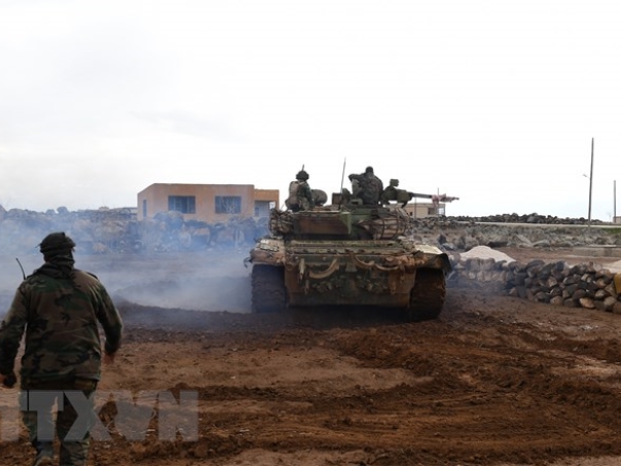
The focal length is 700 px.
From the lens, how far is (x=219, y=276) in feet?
54.9

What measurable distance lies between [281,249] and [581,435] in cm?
567

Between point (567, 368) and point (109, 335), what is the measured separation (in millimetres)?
4803

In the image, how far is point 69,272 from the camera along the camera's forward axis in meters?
3.95

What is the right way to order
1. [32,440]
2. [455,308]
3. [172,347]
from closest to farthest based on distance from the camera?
[32,440] → [172,347] → [455,308]

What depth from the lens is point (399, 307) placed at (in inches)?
396

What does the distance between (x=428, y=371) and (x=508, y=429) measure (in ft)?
5.76

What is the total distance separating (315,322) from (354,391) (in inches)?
153

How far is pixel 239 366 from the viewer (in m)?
7.03

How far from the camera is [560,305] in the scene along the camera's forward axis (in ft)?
38.4

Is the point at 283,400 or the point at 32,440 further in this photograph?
the point at 283,400

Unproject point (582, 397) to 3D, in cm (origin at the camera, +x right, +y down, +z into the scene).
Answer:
(230, 139, 590)

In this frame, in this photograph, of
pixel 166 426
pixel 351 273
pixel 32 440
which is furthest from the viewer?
pixel 351 273

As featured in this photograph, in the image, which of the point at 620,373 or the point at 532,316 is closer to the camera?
the point at 620,373

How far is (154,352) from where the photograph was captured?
305 inches

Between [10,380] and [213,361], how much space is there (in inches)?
139

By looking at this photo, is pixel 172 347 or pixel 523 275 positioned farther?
pixel 523 275

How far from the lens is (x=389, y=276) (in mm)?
9569

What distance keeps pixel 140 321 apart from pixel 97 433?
517 cm

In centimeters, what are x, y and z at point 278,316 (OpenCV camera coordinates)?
(-47, 120, 1005)

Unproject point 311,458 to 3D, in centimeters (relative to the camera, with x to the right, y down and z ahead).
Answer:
(0, 146, 450)

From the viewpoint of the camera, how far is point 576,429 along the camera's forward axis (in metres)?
5.15

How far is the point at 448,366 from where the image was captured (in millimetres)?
6954
